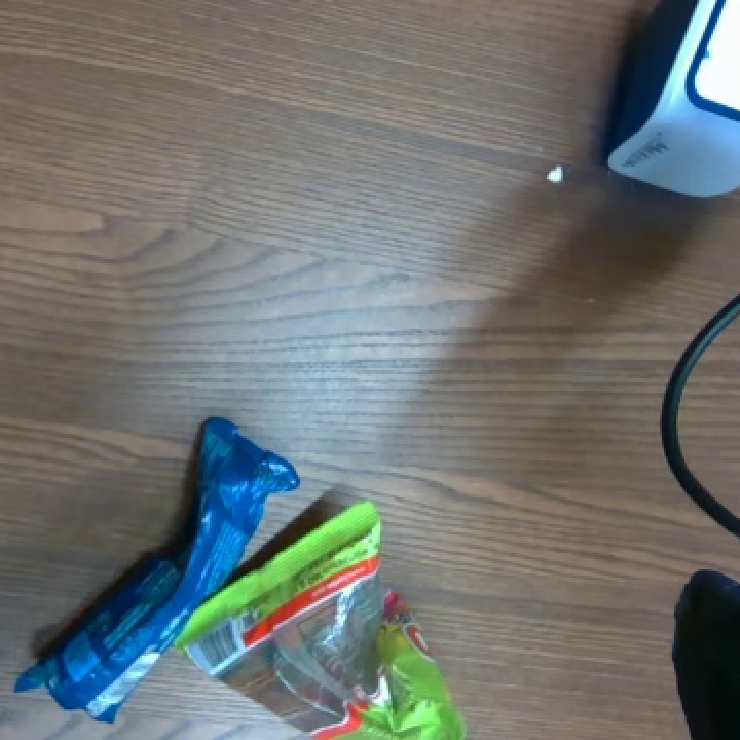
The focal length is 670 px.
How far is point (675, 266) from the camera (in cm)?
45.1
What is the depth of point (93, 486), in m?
0.381
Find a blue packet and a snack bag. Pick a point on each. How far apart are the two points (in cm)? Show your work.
Blue packet: pixel (97, 664), depth ~ 34.1 cm
Snack bag: pixel (303, 636), depth ~ 34.5 cm
Offset in the image plane ~ 10.6 cm
Depth offset = 34.5 - 34.1 = 0.4 cm
Straight-line distance = sqrt(offset in the image plane**2 + depth offset**2) = sqrt(10.6**2 + 0.4**2) = 10.6 cm
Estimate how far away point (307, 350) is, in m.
0.405
